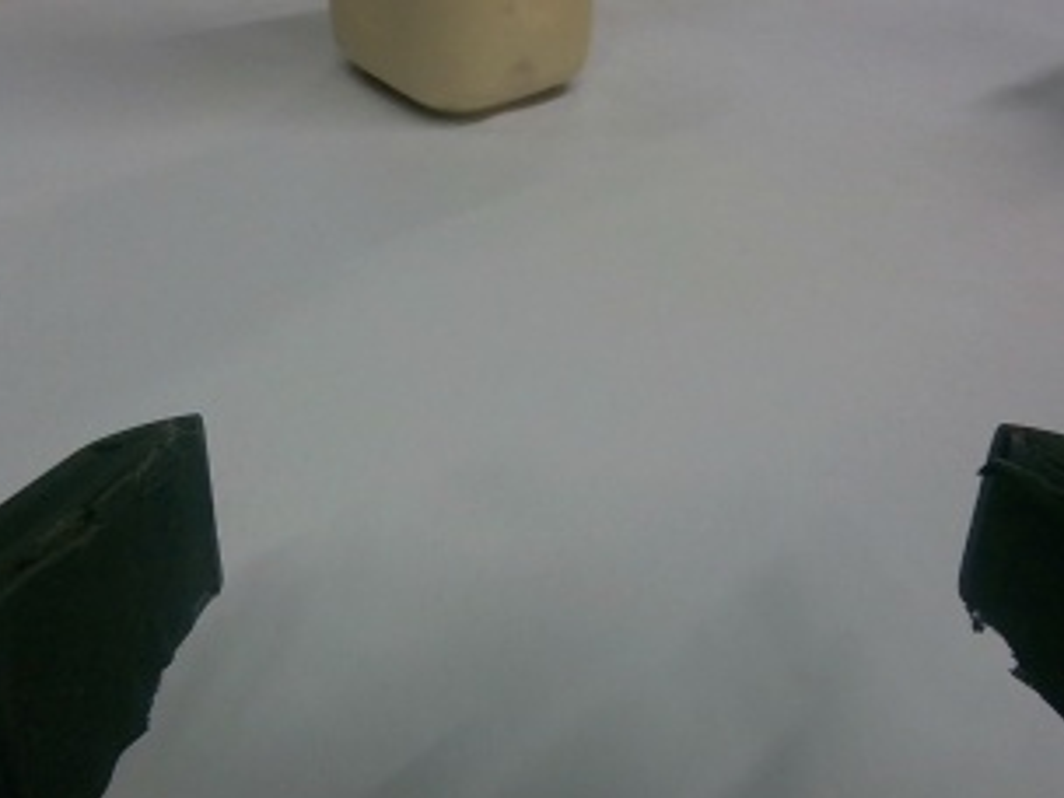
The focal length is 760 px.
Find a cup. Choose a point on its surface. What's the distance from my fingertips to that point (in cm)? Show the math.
Where the fingertips would meet: pixel (582, 470), depth ≈ 11.4 cm
Cup: pixel (463, 47), depth ≈ 26.1 cm
Ahead = object depth - fingertip depth = 26.1 - 11.4 = 14.7 cm
Right of the fingertips ≈ -2.8 cm
Down from the fingertips ≈ -13.6 cm
Distance = √(ahead² + right² + down²) = √(14.7² + (-2.8)² + (-13.6)²) = 20.2 cm
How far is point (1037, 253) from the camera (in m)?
0.254
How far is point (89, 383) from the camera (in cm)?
17.7
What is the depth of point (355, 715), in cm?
12.9
